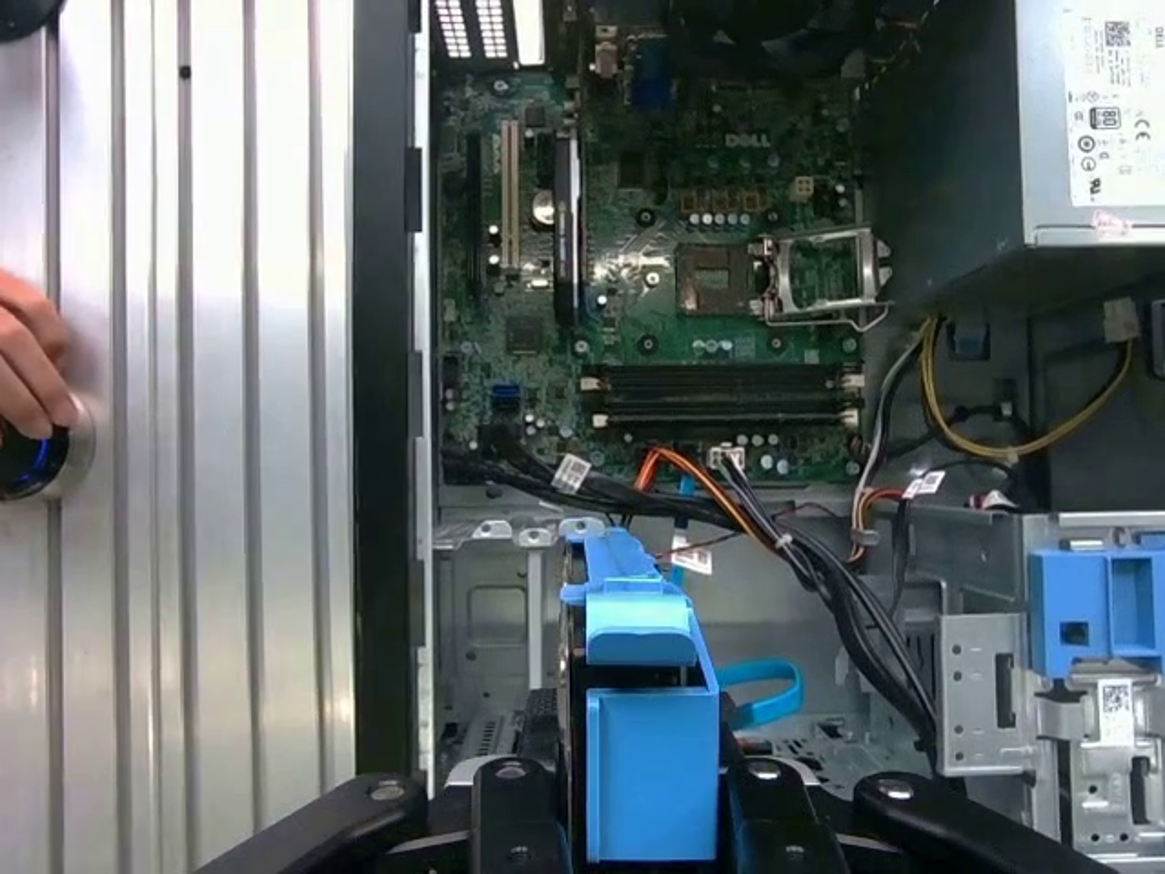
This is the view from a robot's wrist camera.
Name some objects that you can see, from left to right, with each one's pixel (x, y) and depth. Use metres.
1. green motherboard: [601, 279], 0.420 m
2. blue plastic drive bracket: [652, 745], 0.112 m
3. black cable bundle: [850, 601], 0.332 m
4. gray power supply unit: [1014, 155], 0.286 m
5. blue plastic drive bracket: [1085, 605], 0.263 m

